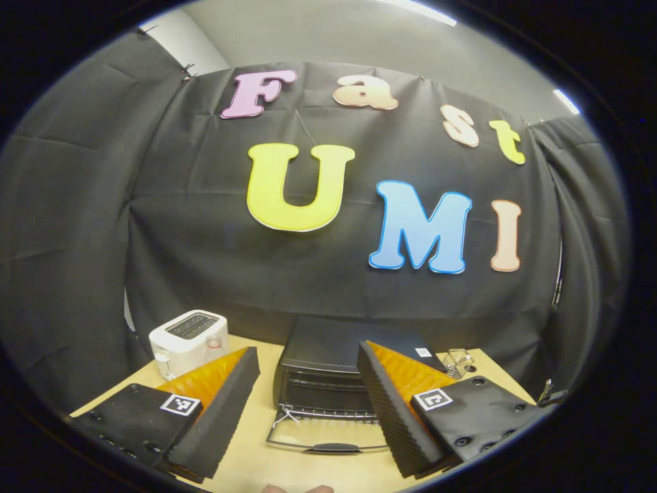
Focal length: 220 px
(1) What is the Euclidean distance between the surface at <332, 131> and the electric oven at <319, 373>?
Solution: The surface at <332, 131> and the electric oven at <319, 373> are 0.809 meters apart.
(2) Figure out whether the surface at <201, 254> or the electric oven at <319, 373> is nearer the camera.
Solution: Between the electric oven at <319, 373> and the surface at <201, 254>, the lens is nearest to the electric oven at <319, 373>.
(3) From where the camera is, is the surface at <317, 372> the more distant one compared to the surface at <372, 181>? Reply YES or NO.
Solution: NO
